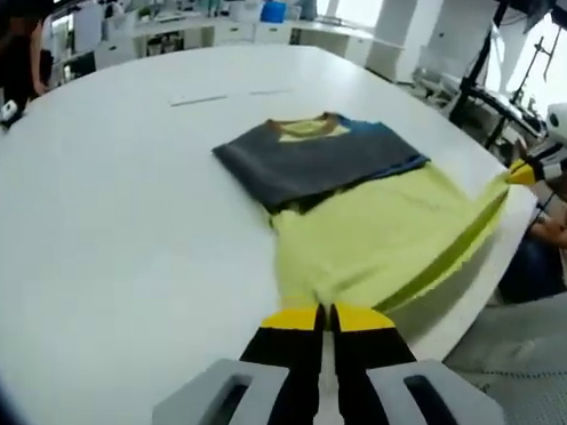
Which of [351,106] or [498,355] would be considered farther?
[351,106]

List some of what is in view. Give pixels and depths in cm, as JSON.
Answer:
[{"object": "yellow-green garment", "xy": [377, 234], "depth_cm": 26.1}, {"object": "round white table", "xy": [121, 217], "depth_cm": 24.5}]

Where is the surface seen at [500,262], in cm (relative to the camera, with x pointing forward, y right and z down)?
(23.9, 30.6, 7.8)

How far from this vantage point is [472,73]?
564 millimetres

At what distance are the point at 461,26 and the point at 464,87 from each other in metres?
4.238

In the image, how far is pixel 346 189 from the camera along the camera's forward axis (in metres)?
0.307

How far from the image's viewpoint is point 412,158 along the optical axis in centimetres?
36.6

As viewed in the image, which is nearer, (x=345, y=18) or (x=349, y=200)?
(x=349, y=200)

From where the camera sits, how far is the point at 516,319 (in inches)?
5.73

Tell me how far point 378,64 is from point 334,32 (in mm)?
1608

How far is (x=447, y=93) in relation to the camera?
6.072 ft

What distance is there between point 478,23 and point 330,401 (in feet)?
16.830

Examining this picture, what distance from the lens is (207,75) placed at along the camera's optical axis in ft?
1.858

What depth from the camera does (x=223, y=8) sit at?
371.0 cm

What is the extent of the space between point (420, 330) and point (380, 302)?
10.5cm

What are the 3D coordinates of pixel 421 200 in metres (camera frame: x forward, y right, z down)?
(0.308, 0.197, -0.016)

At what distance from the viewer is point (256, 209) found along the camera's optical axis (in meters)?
0.274

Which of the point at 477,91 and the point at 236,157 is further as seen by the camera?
the point at 477,91
